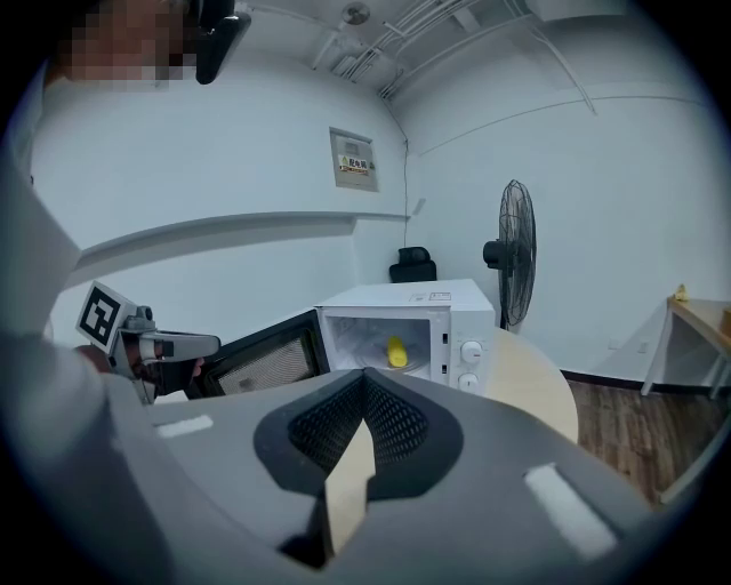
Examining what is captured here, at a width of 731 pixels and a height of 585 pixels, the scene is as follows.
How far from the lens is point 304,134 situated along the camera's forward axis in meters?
0.984

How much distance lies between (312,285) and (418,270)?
3.225 ft

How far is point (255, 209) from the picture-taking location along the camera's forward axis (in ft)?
2.872

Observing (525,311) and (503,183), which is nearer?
(525,311)

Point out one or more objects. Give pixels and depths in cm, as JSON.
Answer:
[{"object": "standing fan", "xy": [516, 257], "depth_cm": 75.4}]

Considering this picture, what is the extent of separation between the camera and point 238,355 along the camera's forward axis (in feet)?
0.948

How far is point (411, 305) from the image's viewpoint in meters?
0.358

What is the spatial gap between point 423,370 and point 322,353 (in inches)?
11.30

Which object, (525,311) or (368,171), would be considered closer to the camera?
(525,311)

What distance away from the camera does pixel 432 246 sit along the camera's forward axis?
168.3cm

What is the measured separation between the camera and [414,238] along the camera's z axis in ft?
5.703

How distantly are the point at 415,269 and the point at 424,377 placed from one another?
4.283 ft

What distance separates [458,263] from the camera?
1.507 metres

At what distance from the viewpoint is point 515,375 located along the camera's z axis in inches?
14.67

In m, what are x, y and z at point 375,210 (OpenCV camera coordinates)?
(0.073, -0.669, 1.431)

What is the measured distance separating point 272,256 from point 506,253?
1.438m

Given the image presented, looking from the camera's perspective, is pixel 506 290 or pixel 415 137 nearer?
pixel 506 290

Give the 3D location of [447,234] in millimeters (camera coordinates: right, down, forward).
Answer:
(769, -504, 1529)
